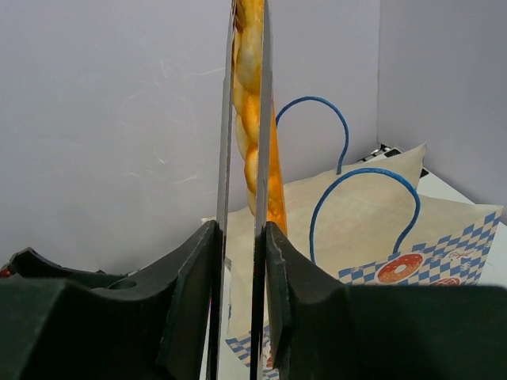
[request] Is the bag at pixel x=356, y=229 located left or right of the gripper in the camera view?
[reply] right
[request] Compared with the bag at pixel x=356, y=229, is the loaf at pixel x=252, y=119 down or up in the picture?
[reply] up
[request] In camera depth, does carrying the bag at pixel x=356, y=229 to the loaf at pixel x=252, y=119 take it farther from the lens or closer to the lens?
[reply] closer
